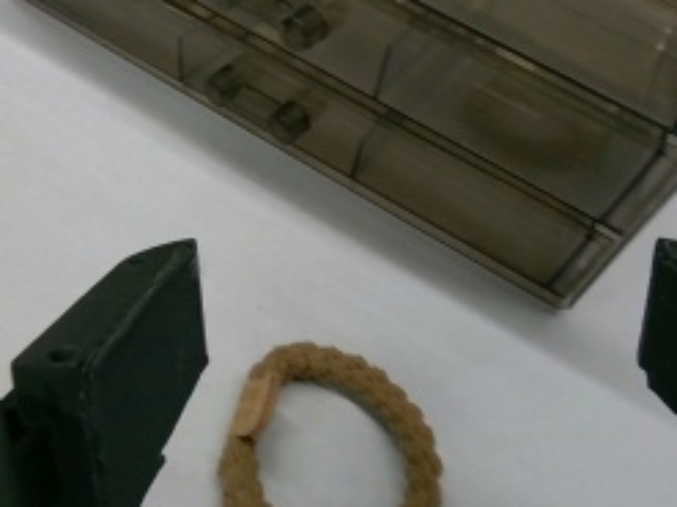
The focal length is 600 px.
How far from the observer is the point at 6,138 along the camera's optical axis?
7.44 inches

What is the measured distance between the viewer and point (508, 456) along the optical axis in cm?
15.5

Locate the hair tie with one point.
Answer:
(330, 461)

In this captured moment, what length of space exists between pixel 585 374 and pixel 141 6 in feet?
0.595

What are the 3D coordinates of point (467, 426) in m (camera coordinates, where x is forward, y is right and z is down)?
(0.158, 0.034, 0.046)

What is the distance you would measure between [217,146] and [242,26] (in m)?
0.044

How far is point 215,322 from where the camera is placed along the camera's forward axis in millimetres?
164

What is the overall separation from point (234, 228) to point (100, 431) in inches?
4.65

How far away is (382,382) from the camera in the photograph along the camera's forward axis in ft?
0.512

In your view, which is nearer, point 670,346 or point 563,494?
point 670,346

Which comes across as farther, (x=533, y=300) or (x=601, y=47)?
(x=533, y=300)

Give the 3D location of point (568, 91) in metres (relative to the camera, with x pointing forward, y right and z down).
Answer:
(0.139, 0.055, -0.039)

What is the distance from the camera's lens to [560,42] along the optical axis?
0.434 ft

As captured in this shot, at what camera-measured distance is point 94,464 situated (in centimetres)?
6.8

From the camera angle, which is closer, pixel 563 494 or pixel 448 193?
pixel 563 494

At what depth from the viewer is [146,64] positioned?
0.214m

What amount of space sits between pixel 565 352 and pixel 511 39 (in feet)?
0.307

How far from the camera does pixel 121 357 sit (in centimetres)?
7.3
